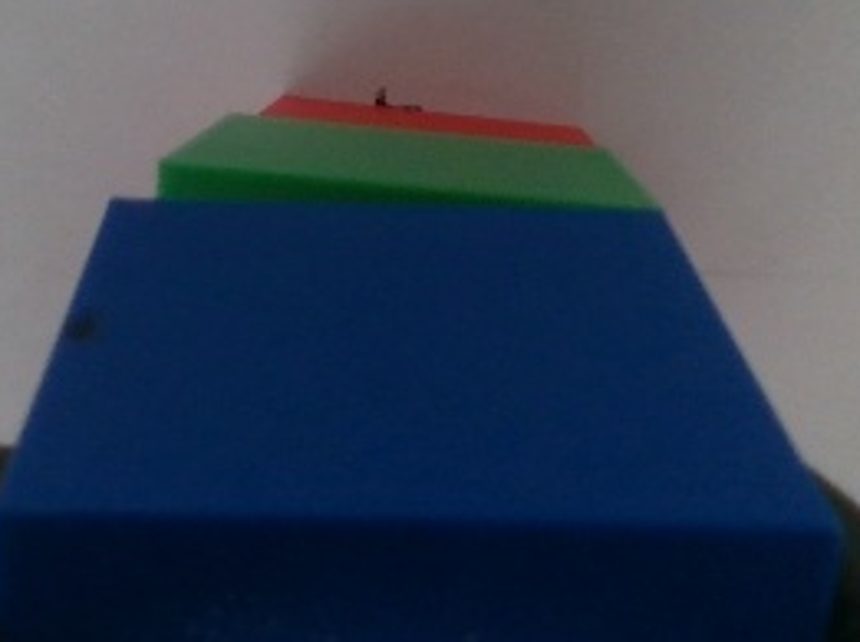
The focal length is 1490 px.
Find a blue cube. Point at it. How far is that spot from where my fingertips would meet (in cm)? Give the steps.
Where the fingertips would meet: at (386, 558), depth ≈ 11.9 cm
Blue cube: at (400, 393), depth ≈ 11.8 cm
Ahead = object depth - fingertip depth = 11.8 - 11.9 = -0.1 cm
Right of the fingertips ≈ 0.1 cm
Down from the fingertips ≈ -1.3 cm
Total distance = sqrt(ahead^2 + right^2 + down^2) = sqrt((-0.1)^2 + 0.1^2 + (-1.3)^2) = 1.3 cm
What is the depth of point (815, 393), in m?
0.248
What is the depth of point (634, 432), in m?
0.114
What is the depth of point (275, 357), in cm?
12.2
